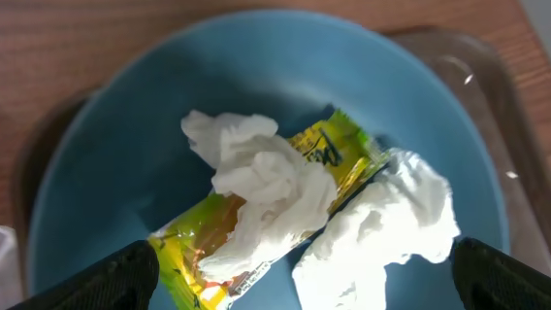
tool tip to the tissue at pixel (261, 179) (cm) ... 5.1
